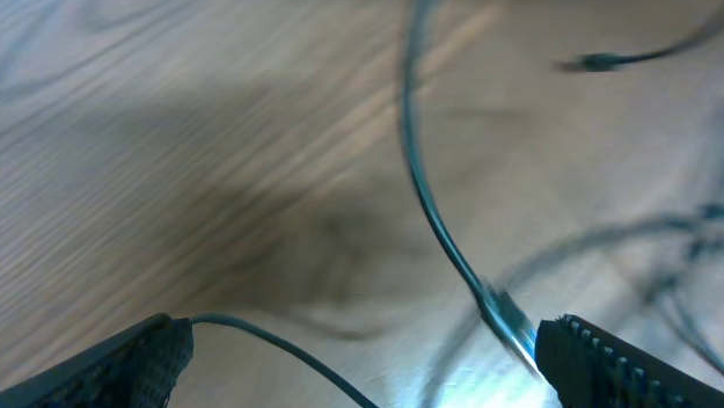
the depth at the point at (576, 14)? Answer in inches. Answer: 12.0 in.
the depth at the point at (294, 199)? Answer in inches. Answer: 10.3 in.
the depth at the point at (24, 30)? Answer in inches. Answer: 12.0 in.
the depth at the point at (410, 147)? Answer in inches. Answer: 10.7 in.
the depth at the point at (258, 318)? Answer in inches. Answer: 9.4 in.
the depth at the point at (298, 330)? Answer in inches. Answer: 9.3 in.
